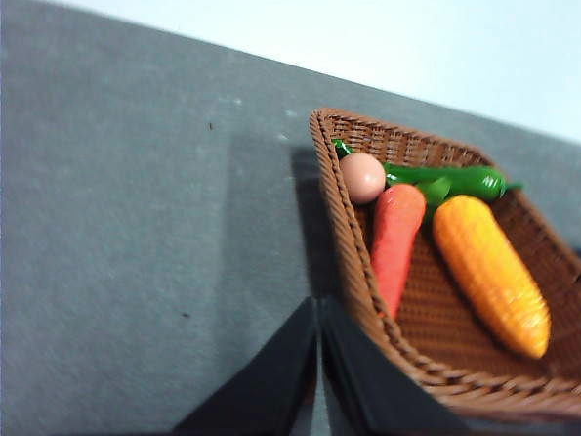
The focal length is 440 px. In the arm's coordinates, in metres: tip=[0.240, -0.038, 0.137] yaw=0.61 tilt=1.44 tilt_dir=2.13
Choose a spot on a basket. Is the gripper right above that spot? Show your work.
Basket: at (508, 382)
Where the gripper would land: below the picture
Error right in the picture ≈ 0.111 m
Error up in the picture ≈ 0.048 m
Picture right, in the arm's axes = (cos(yaw), sin(yaw)) = (cos(0.61), sin(0.61)) = (0.820, 0.573)
Picture up, in the arm's axes = (-sin(yaw), cos(yaw)) = (-0.573, 0.820)
Move = error right × picture right + error up × picture up = 0.111 × (0.820, 0.573) + 0.048 × (-0.573, 0.820) = (0.064, 0.103) m
Goal = tip + move = (0.240, -0.038) + (0.064, 0.103) = (0.304, 0.065) m
Distance to move = √(0.064² + 0.103²) = 0.121 m
Lined up (within 0.02 m)? 0.121 ≥ 0.02, so no
